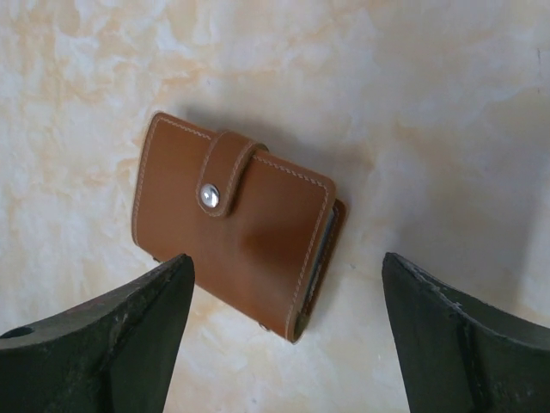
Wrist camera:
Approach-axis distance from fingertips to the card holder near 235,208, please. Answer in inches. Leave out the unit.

0.8

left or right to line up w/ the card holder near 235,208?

left

